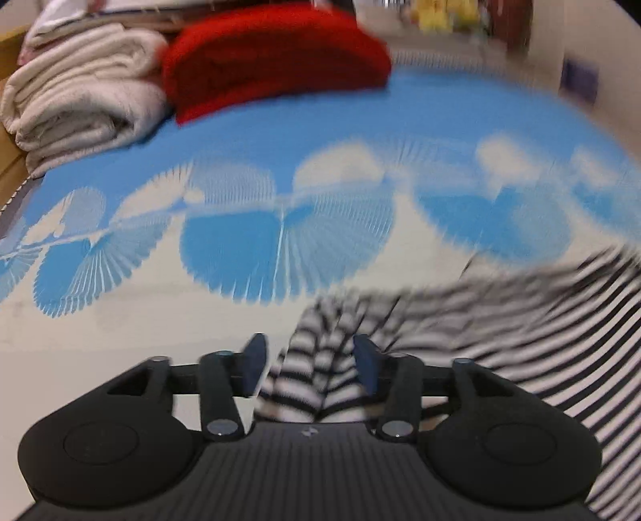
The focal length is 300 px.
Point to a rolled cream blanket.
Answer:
(80, 92)

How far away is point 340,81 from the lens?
62.8cm

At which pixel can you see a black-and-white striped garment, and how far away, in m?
[500, 320], 0.223 m

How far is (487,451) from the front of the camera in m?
0.046

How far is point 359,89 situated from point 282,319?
65.7 centimetres

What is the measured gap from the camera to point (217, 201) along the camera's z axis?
14.90 inches

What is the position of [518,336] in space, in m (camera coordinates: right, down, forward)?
(0.177, 0.058, 0.208)

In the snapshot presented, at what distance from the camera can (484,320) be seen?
0.226 meters

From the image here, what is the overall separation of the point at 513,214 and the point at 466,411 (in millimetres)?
366

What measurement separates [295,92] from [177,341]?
2.132 ft

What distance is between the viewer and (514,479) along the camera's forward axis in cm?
3.7

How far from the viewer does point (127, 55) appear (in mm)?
489

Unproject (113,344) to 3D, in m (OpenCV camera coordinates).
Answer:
(-0.199, 0.075, 0.242)

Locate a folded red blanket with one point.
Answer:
(272, 55)

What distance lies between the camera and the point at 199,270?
299 millimetres

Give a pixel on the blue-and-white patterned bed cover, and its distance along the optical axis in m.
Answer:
[240,152], 0.479 m

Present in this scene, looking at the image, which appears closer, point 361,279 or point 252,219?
point 361,279

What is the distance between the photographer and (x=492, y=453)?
45mm

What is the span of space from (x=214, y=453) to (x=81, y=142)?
0.872 meters

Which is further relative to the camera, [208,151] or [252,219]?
[208,151]

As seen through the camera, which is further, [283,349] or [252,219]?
[252,219]
